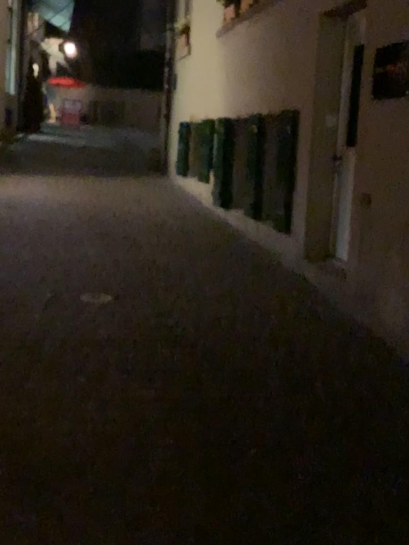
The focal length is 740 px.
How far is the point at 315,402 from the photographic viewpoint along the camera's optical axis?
128 inches

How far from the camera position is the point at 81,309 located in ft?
14.0

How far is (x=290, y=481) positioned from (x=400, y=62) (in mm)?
2464

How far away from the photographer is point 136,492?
243 centimetres

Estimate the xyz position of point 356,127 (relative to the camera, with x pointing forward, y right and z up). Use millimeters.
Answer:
(4771, 979, 937)

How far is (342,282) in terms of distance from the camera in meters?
4.91

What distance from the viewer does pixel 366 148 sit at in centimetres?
460

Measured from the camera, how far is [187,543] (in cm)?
218

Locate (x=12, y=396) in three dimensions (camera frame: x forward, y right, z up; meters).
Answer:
(3.07, -0.80, -0.51)

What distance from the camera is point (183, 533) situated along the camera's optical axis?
2234mm

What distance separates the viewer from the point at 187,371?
348 centimetres

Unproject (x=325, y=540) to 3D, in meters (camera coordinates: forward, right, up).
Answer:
(2.25, 0.35, -0.78)

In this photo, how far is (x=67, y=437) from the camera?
109 inches
